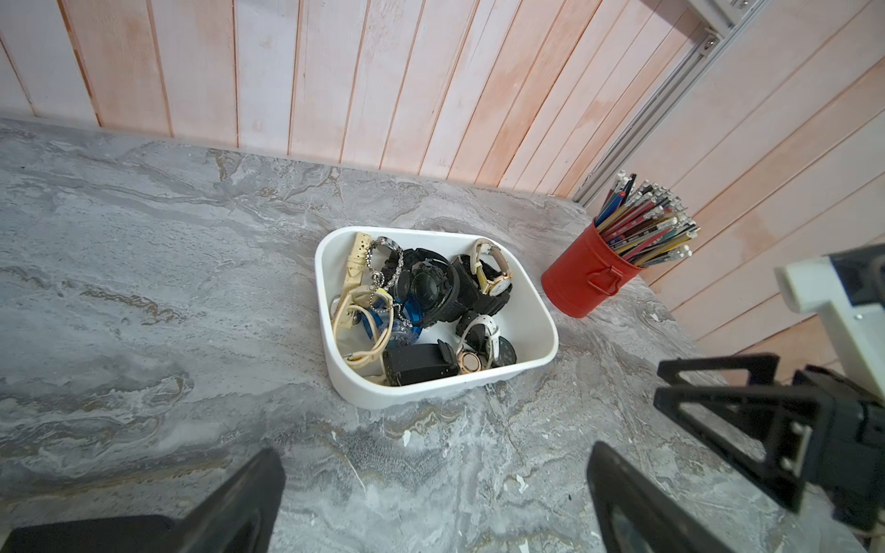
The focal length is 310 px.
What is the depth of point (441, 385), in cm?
23.9
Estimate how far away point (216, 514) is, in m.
0.07
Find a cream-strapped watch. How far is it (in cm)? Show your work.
Location: (490, 286)
Opposite edges: (476, 240), (501, 292)
Apparent size = √((501 − 476)² + (292 − 240)²) = 58 px
True size ≈ 6.7 cm
Distance = focal length × true size / apparent size = 310 × 6.7 / 58 = 35.8 cm
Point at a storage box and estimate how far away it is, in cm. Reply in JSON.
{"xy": [523, 319], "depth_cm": 36.3}
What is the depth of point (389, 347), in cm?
28.5
